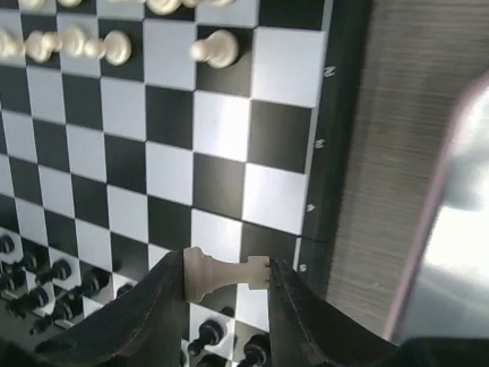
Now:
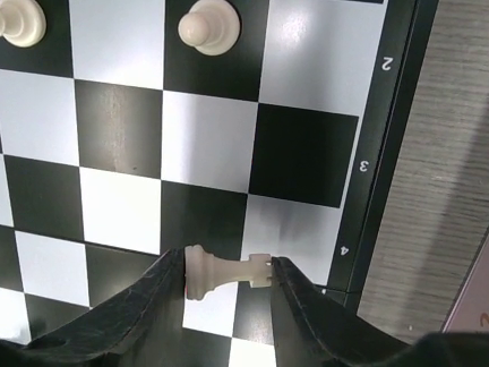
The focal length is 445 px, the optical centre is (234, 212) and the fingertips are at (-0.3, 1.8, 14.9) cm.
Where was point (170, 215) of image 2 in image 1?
[198, 176]
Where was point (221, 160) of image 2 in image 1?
[228, 139]
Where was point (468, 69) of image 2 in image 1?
[399, 76]
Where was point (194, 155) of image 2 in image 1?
[212, 135]
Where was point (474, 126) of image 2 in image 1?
[407, 118]
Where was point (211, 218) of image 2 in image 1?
[223, 180]
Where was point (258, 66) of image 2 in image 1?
[250, 74]
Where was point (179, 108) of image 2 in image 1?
[203, 103]
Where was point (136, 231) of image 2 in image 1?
[178, 187]
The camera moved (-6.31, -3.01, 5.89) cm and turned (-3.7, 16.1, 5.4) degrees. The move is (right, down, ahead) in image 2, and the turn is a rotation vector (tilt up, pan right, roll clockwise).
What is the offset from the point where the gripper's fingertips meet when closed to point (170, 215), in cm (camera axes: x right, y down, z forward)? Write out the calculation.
In image 1: (198, 176)
Lens distortion: small
Corrected for the turn = (198, 176) rotated by (3.7, -16.1, -5.4) degrees = (60, 153)
Parallax in x = 60 - 170 = -110 px
Pixels from centre = 60 - 234 = -174 px
Depth = (focal length * move right - pixels from centre * move ahead) / parallax = (445 * (-6.31) - (-174) * 5.89) / (-110) = (-2807.95 - (-1024.86)) / (-110) = -1783.09 / (-110) = 16.2 cm
Right of the camera = (x - centre x) * depth / focal length = (170 - 234) * 16.2 / 445 = -2.3 cm
Down from the camera = (y - centre y) * depth / focal length = (215 - 212) * 16.2 / 445 = 0.1 cm
From the fingertips = (right, down, depth) - fingertips = (-2.3, 0.1, 16.2) - (-0.3, 1.8, 14.9) = (-2.0, -1.7, 1.3) cm
Is that point where the fingertips would close? no
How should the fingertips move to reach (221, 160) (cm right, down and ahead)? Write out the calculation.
In image 1: (228, 139)
Lens distortion: small
Corrected for the turn = (228, 139) rotated by (3.7, -16.1, -5.4) degrees = (89, 112)
Parallax in x = 89 - 221 = -132 px
Pixels from centre = 89 - 234 = -145 px
Depth = (focal length * move right - pixels from centre * move ahead) / parallax = (445 * (-6.31) - (-145) * 5.89) / (-132) = (-2807.95 - (-854.05)) / (-132) = -1953.9 / (-132) = 14.8 cm
Right of the camera = (x - centre x) * depth / focal length = (221 - 234) * 14.8 / 445 = -0.4 cm
Down from the camera = (y - centre y) * depth / focal length = (160 - 212) * 14.8 / 445 = -1.7 cm
From the fingertips = (right, down, depth) - fingertips = (-0.4, -1.7, 14.8) - (-0.3, 1.8, 14.9) = (-0.1, -3.5, -0.1) cm
Is that point where the fingertips would close? no
